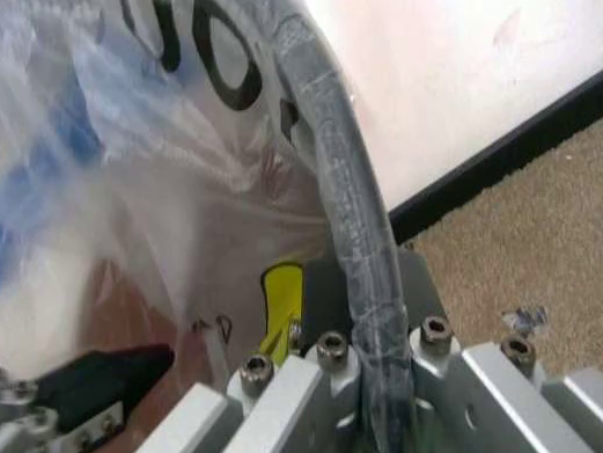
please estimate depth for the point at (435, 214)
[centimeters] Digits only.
51.2

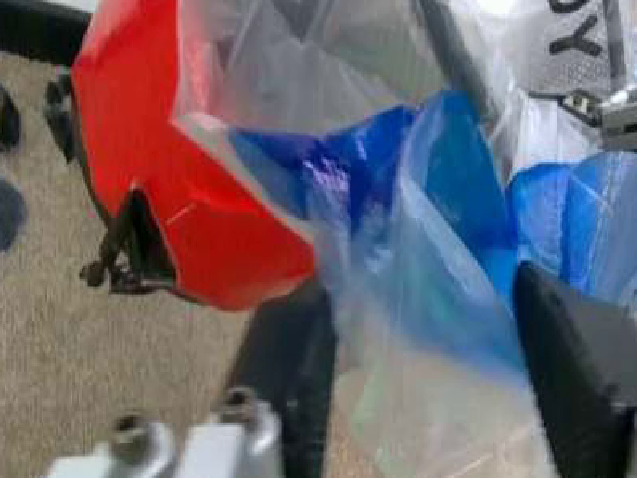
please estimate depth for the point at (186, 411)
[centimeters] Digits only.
45.9

